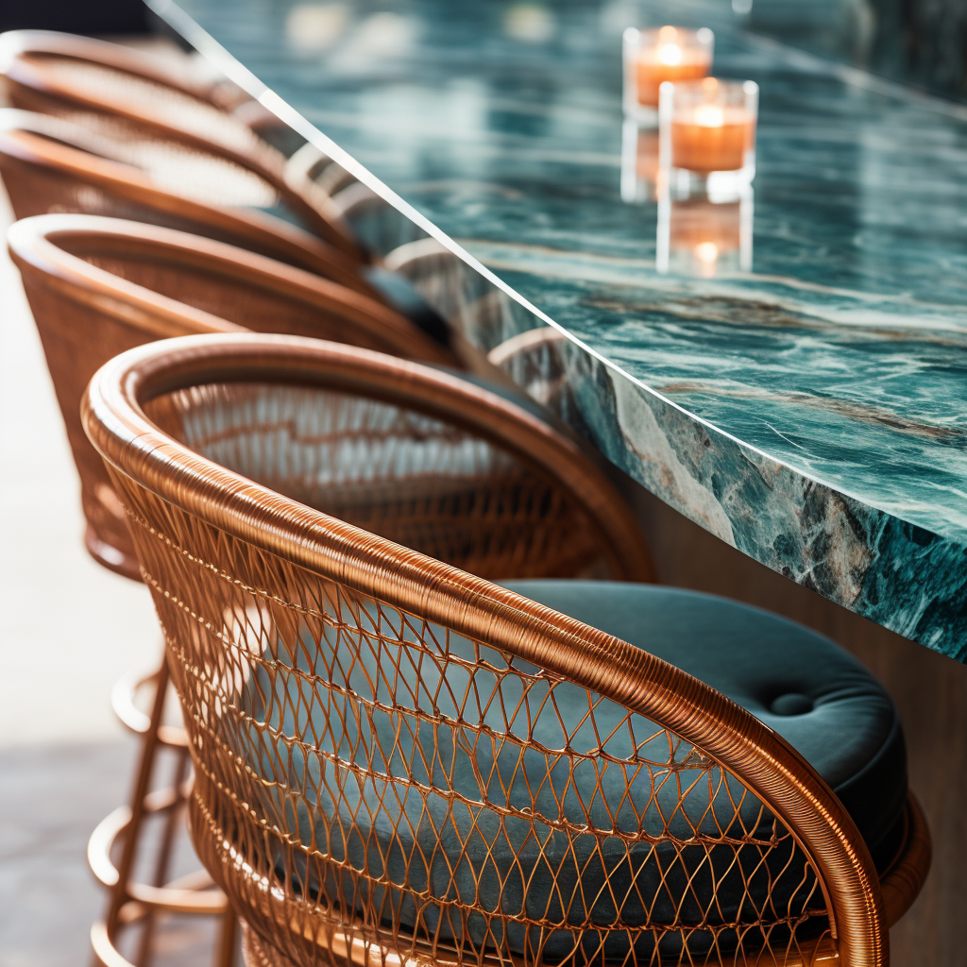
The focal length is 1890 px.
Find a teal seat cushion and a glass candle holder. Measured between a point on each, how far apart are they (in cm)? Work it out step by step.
Teal seat cushion: at (519, 783), depth ≈ 111.7 cm
Glass candle holder: at (708, 131), depth ≈ 156.7 cm
Difference across the image ≈ 49.7 cm
Depth difference = 156.7 - 111.7 = 45.0 cm
Distance = √(difference across the image² + depth difference²) = √(49.7² + 45.0²) = 67.0 cm
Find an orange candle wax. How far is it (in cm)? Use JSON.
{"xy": [712, 138], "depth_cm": 156.6}
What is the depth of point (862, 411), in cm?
110.9
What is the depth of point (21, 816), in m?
1.997
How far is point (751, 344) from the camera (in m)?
1.205
